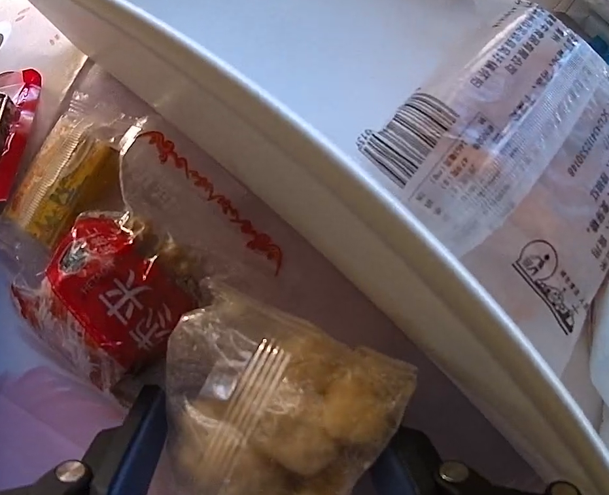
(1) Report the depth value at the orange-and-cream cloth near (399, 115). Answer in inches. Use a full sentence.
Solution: There isn't an orange-and-cream cloth in this view.
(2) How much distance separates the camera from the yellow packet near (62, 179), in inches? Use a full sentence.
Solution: The camera sees the yellow packet near (62, 179) at a depth of 4.6 inches.
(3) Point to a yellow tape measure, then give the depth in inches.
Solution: I can't see the yellow tape measure here.
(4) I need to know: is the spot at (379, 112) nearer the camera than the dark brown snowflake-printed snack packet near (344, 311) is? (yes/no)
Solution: The camera can't see the dark brown snowflake-printed snack packet from here.
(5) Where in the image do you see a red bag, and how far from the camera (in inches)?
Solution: (115, 302), 4.1 inches
